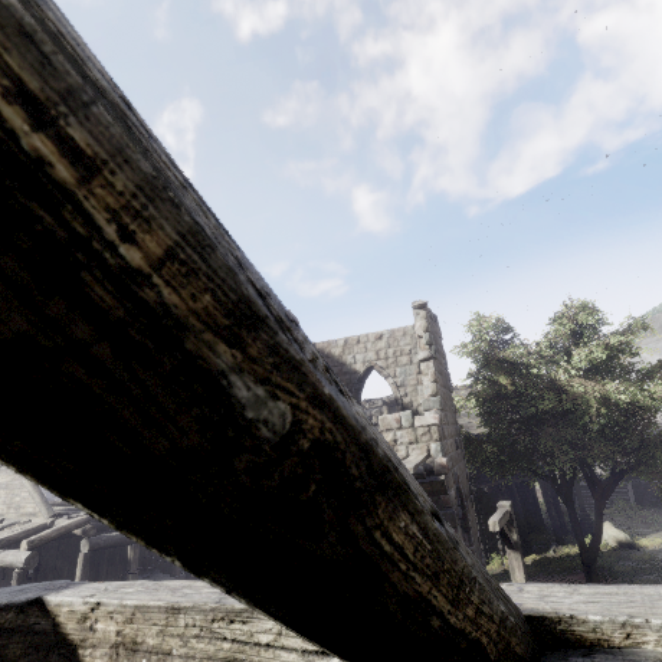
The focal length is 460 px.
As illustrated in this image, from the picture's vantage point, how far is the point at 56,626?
115 inches

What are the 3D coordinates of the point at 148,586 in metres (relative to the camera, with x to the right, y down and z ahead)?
(-1.12, 1.56, 2.95)

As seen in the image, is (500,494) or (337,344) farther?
(500,494)

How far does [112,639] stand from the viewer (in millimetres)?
2714

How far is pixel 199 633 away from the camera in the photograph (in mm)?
2459

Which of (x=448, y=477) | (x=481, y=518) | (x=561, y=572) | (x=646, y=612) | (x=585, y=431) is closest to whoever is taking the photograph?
(x=646, y=612)

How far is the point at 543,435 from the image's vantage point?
1712 centimetres

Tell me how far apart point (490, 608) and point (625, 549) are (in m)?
28.4

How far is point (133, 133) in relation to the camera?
0.49 metres

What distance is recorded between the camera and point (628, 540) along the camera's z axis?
950 inches

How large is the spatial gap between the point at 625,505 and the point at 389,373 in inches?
1047

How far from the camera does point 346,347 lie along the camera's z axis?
20.1 meters

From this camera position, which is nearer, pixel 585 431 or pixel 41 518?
pixel 585 431

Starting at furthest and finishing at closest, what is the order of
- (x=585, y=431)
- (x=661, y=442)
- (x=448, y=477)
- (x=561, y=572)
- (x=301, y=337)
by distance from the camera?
(x=561, y=572), (x=585, y=431), (x=661, y=442), (x=448, y=477), (x=301, y=337)

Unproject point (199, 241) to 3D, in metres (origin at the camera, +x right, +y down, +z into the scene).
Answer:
(-0.15, -0.11, 0.53)

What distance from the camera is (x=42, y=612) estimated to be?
298cm

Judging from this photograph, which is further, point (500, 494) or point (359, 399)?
point (500, 494)

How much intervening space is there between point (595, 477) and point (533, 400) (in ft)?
13.4

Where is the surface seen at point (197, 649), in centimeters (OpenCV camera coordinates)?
(-68, 160, 245)

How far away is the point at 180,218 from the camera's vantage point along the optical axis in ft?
1.66

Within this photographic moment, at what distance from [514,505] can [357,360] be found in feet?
45.4

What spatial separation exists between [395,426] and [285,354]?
13059mm

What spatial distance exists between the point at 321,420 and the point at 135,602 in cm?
262
